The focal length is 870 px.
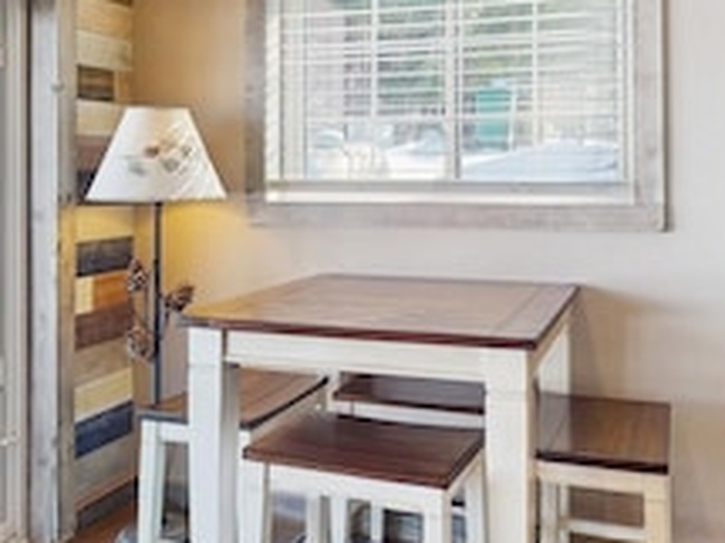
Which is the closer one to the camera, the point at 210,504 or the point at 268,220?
the point at 210,504

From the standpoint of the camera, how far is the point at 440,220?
9.61 ft

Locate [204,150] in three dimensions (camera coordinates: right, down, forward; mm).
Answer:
(-556, -442, 3077)

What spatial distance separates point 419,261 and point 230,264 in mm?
730

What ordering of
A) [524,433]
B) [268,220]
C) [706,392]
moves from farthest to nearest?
[268,220] > [706,392] > [524,433]

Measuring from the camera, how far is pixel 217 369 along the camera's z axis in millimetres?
2183

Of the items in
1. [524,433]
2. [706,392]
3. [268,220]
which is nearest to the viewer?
[524,433]

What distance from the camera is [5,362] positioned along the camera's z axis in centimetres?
301

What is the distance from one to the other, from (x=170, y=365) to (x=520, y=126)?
1608 mm

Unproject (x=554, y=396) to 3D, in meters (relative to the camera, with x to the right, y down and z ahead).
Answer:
(0.58, 0.36, 2.64)

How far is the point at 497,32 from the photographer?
282cm

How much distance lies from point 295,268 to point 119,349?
2.44 feet

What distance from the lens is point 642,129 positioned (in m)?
2.63

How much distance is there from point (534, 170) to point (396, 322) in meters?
0.97

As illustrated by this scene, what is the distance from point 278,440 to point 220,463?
16 cm

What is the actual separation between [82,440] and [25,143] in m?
1.05

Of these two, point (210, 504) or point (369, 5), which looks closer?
point (210, 504)

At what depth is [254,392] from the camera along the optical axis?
264 cm

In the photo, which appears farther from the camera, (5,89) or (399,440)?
(5,89)

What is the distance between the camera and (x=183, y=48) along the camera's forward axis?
3.24m

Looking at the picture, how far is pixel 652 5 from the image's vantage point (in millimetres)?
2576

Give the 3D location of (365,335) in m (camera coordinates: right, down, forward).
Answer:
(0.01, 0.14, 2.02)

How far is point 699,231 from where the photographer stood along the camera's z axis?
2.63 m
